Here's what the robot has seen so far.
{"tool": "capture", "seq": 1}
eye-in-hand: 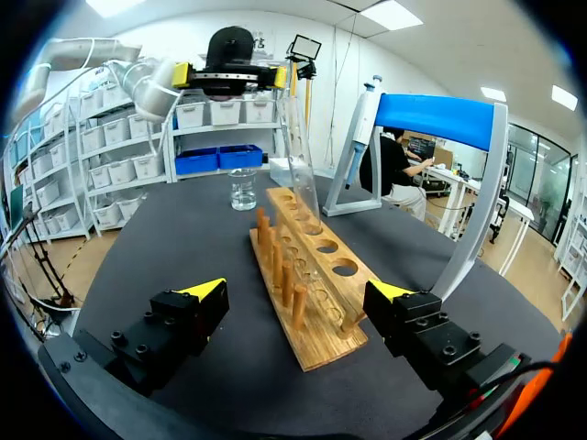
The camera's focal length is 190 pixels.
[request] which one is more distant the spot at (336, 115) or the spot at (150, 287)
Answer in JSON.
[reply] {"answer": "spot at (336, 115)"}
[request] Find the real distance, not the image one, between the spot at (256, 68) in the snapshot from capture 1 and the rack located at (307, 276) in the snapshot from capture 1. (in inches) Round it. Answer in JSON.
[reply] {"answer_in": 11}
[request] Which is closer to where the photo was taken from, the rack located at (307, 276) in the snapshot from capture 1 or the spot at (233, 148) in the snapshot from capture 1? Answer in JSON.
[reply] {"answer": "rack located at (307, 276) in the snapshot from capture 1"}
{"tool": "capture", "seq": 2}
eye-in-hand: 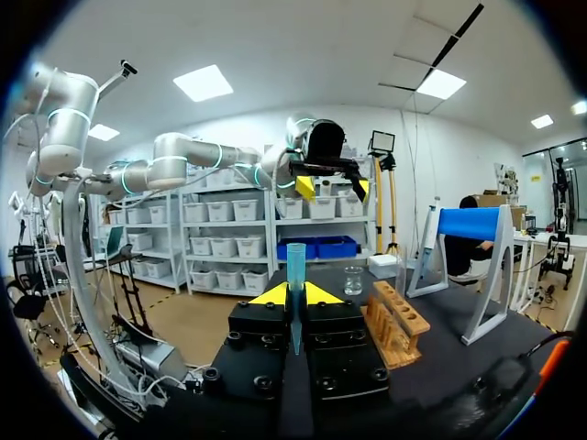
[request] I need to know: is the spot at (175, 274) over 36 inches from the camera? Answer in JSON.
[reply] {"answer": true}
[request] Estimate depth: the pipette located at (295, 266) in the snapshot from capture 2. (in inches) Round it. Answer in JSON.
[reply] {"answer_in": 5}
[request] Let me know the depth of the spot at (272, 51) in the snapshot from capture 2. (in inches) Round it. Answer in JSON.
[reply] {"answer_in": 57}
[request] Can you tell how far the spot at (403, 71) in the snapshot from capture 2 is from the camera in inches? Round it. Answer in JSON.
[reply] {"answer_in": 63}
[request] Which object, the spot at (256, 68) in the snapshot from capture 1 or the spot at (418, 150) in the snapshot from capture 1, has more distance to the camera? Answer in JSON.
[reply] {"answer": "spot at (418, 150) in the snapshot from capture 1"}
